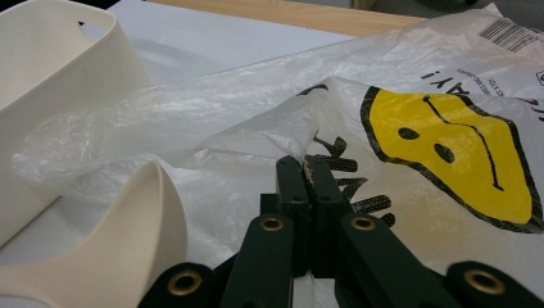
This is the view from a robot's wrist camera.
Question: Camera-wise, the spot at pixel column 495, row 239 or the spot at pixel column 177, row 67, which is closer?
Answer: Looking at the spot at pixel column 495, row 239 and the spot at pixel column 177, row 67, what sits nearer the lens is the spot at pixel column 495, row 239.

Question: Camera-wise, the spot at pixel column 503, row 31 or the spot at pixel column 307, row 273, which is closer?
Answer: Looking at the spot at pixel column 503, row 31 and the spot at pixel column 307, row 273, what sits nearer the lens is the spot at pixel column 307, row 273.

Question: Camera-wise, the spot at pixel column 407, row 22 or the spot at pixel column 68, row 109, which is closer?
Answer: Looking at the spot at pixel column 407, row 22 and the spot at pixel column 68, row 109, what sits nearer the lens is the spot at pixel column 68, row 109.

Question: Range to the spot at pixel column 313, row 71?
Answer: The camera is separated from the spot at pixel column 313, row 71 by 269 mm.

